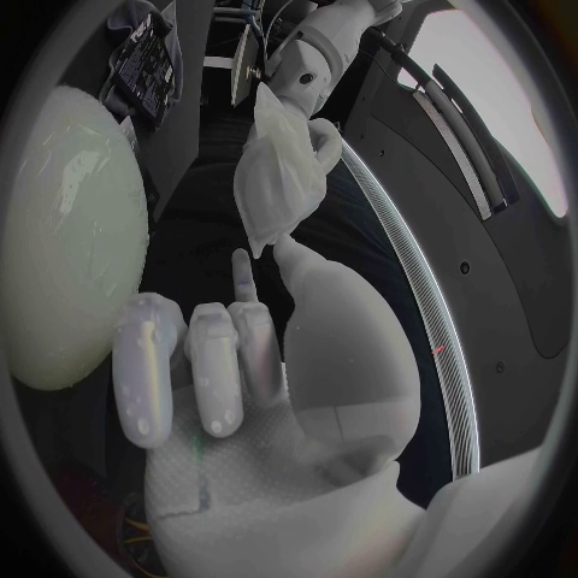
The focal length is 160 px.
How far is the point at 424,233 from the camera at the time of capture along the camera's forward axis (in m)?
1.039

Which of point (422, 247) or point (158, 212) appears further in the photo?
point (422, 247)

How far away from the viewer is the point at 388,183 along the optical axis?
1.390 meters

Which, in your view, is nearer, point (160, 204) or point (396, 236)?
point (160, 204)

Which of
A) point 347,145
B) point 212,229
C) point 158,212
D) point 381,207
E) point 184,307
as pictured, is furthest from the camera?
point 347,145

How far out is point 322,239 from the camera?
3.362 ft

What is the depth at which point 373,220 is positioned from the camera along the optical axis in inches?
57.33

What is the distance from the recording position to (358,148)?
180.5cm

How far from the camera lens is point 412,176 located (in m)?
1.098

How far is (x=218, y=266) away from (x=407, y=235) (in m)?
1.530

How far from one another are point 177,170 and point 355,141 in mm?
2448

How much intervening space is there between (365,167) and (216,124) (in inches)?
74.80

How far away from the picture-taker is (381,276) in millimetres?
1074

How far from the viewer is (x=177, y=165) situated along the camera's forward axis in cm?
36.6

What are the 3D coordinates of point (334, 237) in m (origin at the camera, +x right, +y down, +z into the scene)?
(0.344, -0.288, 1.077)

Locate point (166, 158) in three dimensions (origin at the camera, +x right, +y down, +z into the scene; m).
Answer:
(-0.304, -0.270, 0.300)

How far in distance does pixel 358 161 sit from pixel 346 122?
31.71 inches

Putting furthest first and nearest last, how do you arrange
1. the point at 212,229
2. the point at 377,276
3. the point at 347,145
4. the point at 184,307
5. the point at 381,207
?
the point at 347,145 > the point at 381,207 > the point at 377,276 > the point at 212,229 > the point at 184,307

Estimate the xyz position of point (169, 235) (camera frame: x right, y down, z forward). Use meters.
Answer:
(-0.578, -0.216, 0.673)

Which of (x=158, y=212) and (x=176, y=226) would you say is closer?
(x=158, y=212)

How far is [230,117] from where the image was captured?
1701 millimetres

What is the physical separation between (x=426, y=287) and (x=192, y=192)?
1792mm

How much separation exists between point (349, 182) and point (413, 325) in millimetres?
1486
